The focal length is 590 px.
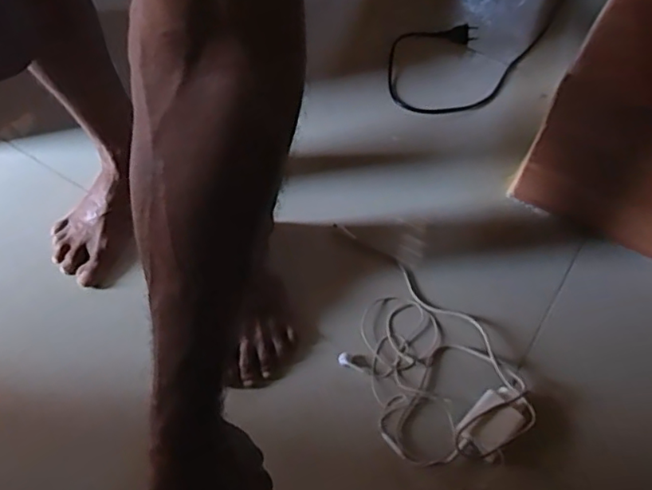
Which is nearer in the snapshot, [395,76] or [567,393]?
[567,393]

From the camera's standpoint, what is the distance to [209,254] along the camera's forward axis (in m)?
0.30

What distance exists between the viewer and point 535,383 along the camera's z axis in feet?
2.43

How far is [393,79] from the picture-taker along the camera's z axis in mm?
1014

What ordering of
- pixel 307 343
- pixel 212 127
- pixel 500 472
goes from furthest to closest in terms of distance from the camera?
pixel 307 343 → pixel 500 472 → pixel 212 127

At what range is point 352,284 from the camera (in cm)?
79.7

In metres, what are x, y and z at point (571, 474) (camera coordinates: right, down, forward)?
(0.282, 0.263, 0.680)

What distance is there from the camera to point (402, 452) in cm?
66.9

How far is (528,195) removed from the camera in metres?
0.85

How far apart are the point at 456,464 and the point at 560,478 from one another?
123 mm

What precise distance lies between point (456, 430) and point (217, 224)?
0.49 meters

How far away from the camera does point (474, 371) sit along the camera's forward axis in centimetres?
72.3

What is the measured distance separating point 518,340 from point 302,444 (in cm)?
30.9

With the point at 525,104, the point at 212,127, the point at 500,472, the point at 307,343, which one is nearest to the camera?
the point at 212,127

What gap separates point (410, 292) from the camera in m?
0.79

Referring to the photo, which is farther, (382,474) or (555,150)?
(555,150)

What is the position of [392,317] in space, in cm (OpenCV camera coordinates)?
(8.7, 9.5, 77.6)

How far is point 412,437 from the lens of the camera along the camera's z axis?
68.4 cm

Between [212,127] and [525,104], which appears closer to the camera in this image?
[212,127]

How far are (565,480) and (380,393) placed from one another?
230mm

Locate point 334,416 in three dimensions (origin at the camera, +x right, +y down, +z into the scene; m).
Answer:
(0.010, 0.209, 0.720)

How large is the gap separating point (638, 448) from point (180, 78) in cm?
100.2

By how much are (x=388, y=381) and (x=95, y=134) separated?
19.25 inches
